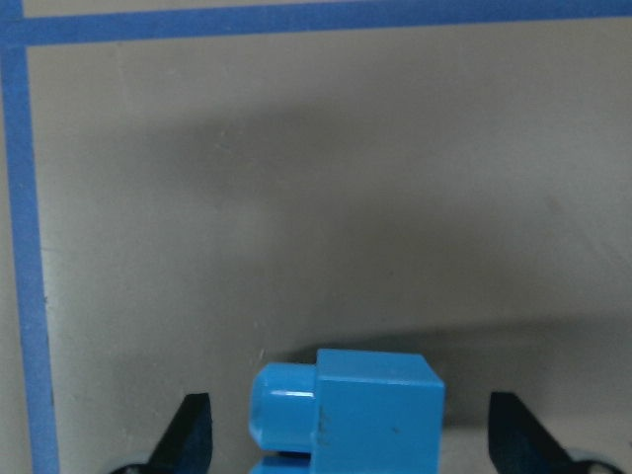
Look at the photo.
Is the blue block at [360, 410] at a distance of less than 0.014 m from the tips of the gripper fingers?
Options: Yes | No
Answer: No
